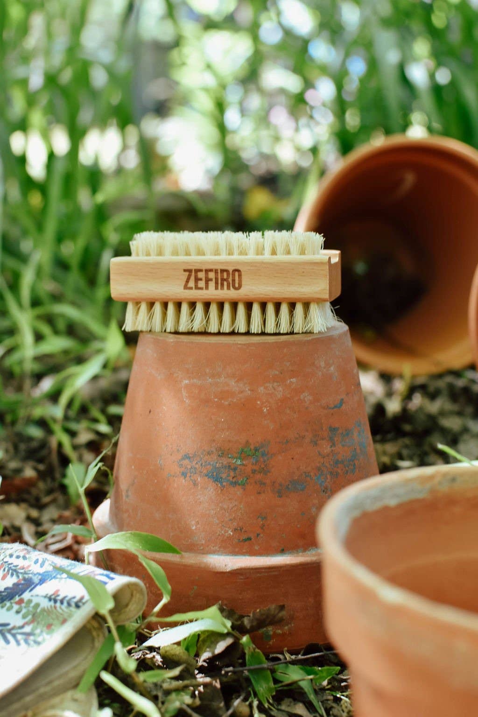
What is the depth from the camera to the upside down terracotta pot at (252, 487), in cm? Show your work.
Edges: (264, 335), (264, 649)
Actual size across the view ≈ 12.6 cm
Size in pixels = 649 - 335 = 314 px
Focal length ≈ 1250 px
Depth = focal length · actual size / size in pixels = 1250 · 12.6 / 314 = 50.2 cm
